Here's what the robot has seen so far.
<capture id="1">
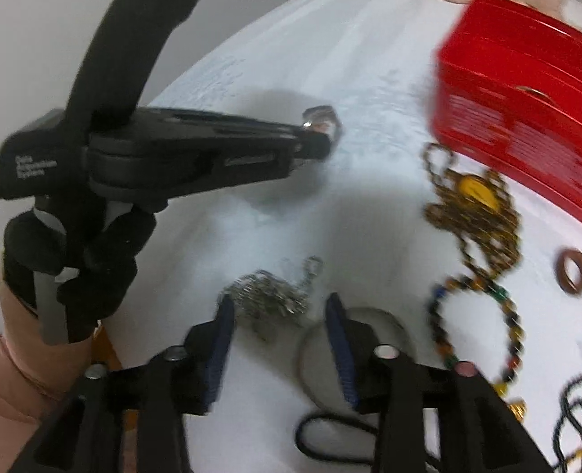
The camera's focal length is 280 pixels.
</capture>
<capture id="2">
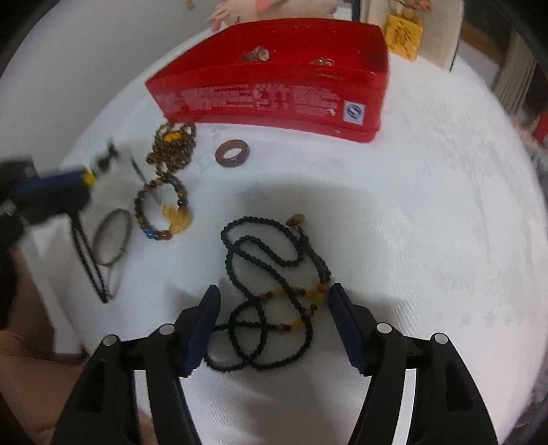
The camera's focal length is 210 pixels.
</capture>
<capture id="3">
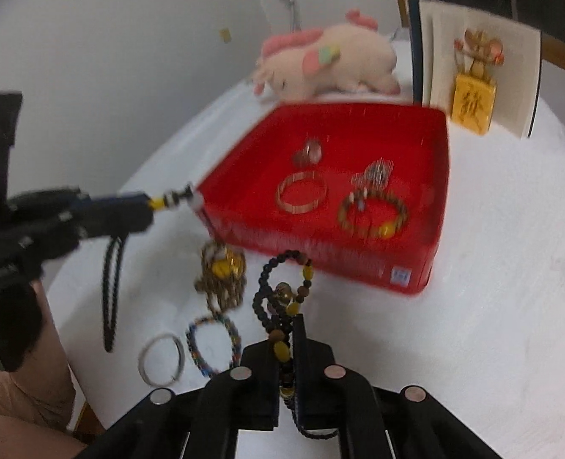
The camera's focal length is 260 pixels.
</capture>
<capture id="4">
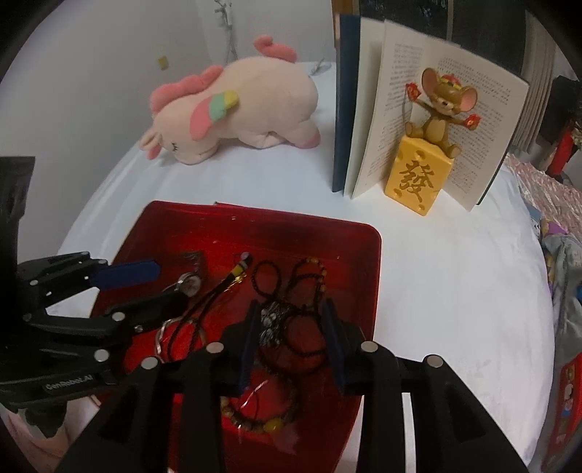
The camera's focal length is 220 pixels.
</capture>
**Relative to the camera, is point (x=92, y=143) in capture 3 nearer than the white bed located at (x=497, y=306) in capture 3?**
No.

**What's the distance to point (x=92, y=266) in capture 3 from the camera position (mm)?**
384 mm.

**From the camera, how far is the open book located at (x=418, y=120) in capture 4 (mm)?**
186 mm.

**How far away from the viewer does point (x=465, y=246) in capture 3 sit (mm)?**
205 mm.

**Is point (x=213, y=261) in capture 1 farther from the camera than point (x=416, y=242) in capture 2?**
Yes.

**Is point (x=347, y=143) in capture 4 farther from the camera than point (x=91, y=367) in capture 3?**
No.

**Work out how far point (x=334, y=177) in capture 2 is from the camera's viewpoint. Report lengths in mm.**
148 mm.

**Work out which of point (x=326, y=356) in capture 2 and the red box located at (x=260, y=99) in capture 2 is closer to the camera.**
Point (x=326, y=356) in capture 2.

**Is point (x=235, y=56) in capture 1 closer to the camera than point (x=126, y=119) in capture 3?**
Yes.

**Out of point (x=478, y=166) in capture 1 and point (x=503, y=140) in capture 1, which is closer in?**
Point (x=503, y=140) in capture 1.

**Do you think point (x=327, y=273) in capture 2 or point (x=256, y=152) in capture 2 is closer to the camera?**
Point (x=327, y=273) in capture 2.

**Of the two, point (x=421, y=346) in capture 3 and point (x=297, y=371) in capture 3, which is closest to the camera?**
Point (x=297, y=371) in capture 3.

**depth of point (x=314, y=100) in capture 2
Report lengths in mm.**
135 mm.

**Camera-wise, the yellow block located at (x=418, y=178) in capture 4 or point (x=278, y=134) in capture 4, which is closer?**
The yellow block located at (x=418, y=178) in capture 4.

